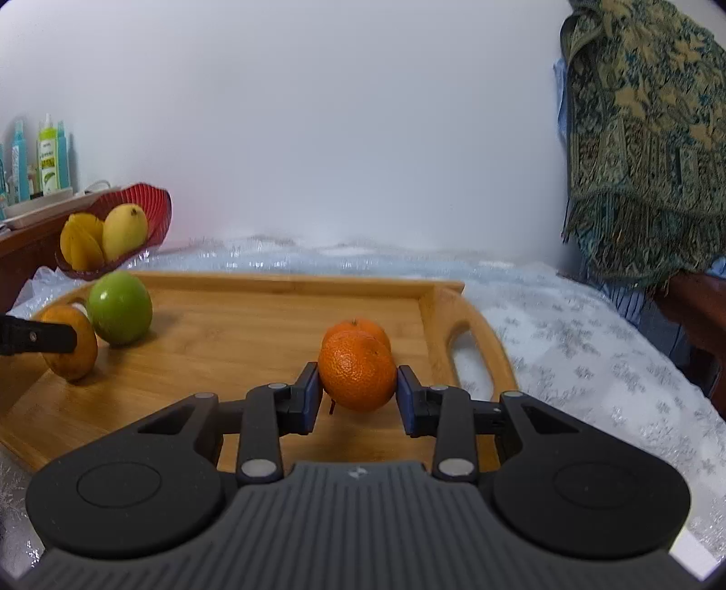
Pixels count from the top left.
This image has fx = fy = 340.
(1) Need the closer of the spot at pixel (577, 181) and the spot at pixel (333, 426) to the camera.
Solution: the spot at pixel (333, 426)
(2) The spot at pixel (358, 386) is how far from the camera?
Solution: 12.8 centimetres
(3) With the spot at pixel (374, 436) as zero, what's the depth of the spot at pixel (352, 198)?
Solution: 44.5 centimetres
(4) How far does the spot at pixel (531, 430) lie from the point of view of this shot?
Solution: 6.8 centimetres
